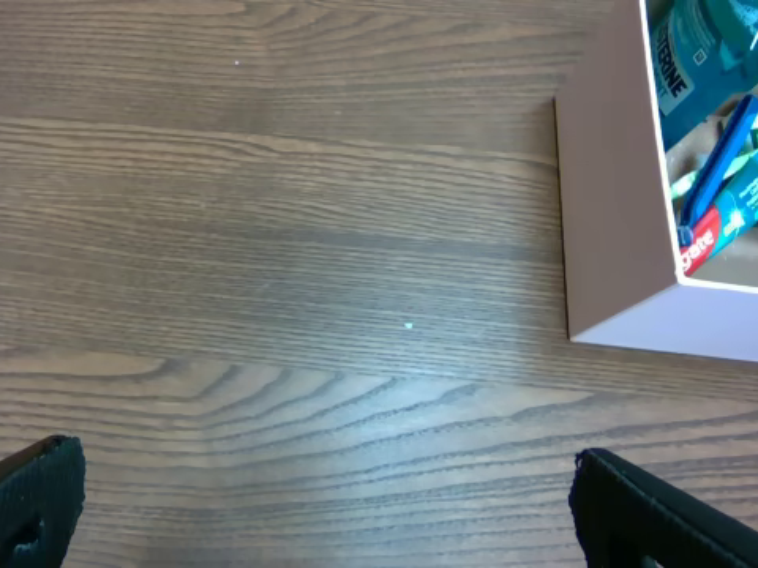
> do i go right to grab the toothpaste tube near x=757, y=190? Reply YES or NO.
YES
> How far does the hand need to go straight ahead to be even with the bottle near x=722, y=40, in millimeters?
192
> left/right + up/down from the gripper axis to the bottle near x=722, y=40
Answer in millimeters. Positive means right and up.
+185, +71
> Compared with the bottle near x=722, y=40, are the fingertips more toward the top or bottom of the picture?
bottom
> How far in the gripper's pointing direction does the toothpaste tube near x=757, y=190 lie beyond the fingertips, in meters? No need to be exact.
0.24
